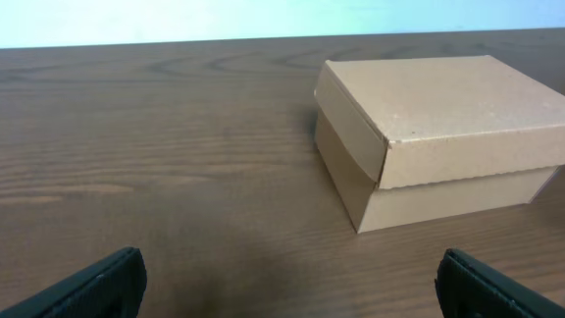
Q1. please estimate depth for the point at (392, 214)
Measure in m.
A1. 0.273 metres.

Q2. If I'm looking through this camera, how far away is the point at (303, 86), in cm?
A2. 46.9 centimetres.

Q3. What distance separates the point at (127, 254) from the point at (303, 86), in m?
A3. 0.410 metres.

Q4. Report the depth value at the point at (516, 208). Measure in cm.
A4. 31.4 centimetres.

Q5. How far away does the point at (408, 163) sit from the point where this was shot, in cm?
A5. 22.2 centimetres.

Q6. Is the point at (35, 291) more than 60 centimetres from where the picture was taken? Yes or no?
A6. No.

